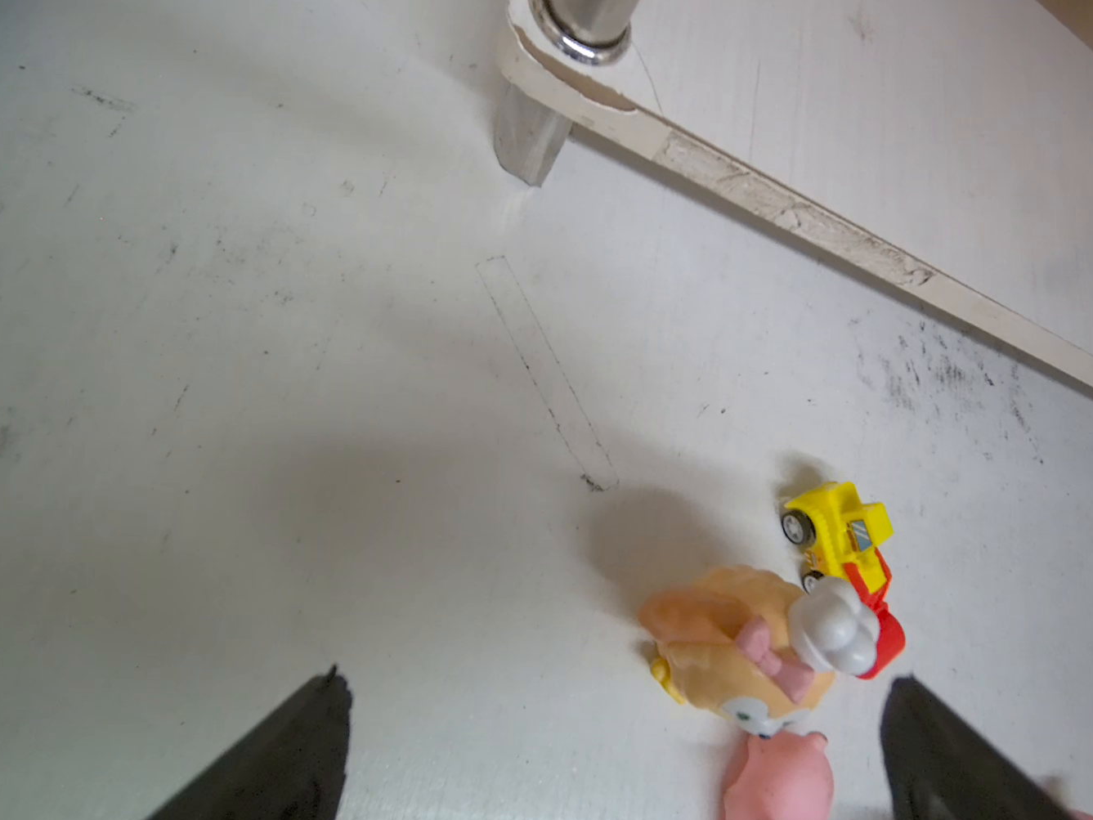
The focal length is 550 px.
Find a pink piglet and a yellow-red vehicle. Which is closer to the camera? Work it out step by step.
Pink piglet: pixel (776, 809), depth ≈ 17.5 cm
Yellow-red vehicle: pixel (845, 537), depth ≈ 21.3 cm
Compare the depths: 17.5 < 21.3
Closer: pink piglet
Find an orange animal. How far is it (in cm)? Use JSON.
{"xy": [725, 647], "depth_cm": 14.7}
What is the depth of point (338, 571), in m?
0.158
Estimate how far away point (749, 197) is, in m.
0.185
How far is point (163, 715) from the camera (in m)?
0.136
